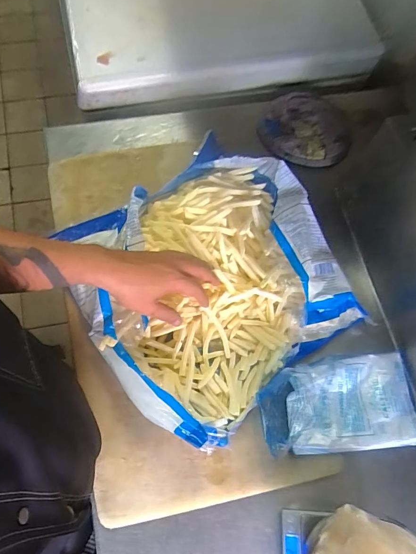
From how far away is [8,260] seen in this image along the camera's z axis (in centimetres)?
39.1

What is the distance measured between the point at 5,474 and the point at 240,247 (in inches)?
17.00

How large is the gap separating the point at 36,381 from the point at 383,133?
606 mm

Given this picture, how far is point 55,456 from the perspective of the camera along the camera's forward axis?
29.2 cm

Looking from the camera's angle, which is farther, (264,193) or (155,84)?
(155,84)

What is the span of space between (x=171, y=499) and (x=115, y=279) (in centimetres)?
29.9

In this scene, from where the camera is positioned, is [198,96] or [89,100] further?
[198,96]

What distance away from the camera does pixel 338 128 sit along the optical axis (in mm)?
777

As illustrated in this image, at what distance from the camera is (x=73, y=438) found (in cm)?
33.7

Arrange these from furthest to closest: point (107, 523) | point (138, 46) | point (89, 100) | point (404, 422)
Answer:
point (138, 46) > point (89, 100) > point (404, 422) > point (107, 523)

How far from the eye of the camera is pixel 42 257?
1.315ft

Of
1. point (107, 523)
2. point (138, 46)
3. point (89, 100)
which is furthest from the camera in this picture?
point (138, 46)

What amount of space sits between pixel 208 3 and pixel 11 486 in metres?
1.083

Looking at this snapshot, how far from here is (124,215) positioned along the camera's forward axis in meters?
0.577

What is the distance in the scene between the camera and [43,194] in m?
1.667

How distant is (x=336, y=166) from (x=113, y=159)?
404mm

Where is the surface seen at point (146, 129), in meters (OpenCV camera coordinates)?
(-0.128, -0.271, 0.739)

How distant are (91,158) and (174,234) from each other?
0.789 ft

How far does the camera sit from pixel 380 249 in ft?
2.247

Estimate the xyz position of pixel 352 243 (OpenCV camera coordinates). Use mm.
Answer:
(251, -48, 714)

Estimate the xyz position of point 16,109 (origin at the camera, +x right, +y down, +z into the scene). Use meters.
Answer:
(-1.016, -0.842, 1.935)

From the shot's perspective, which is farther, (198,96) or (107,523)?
(198,96)

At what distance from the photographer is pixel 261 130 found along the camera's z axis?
0.779m
